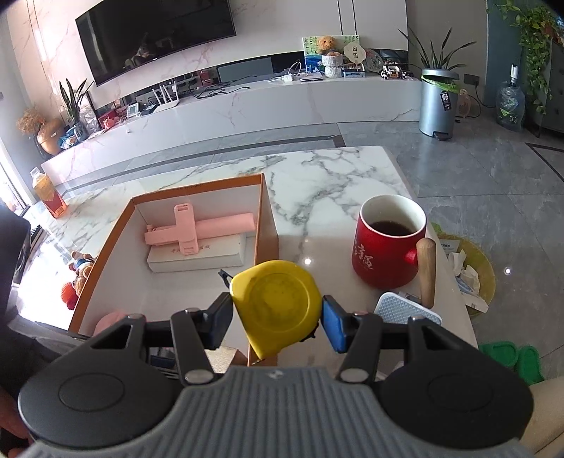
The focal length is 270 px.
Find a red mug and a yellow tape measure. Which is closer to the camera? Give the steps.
Red mug: at (386, 242), depth ≈ 26.6 cm
Yellow tape measure: at (277, 306), depth ≈ 11.7 cm
Depths: 11.7 < 26.6
Answer: yellow tape measure
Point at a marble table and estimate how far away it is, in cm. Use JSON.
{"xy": [317, 183], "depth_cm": 50.3}
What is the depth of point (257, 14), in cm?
129.1
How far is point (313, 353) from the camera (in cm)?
28.2
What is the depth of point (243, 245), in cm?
39.2
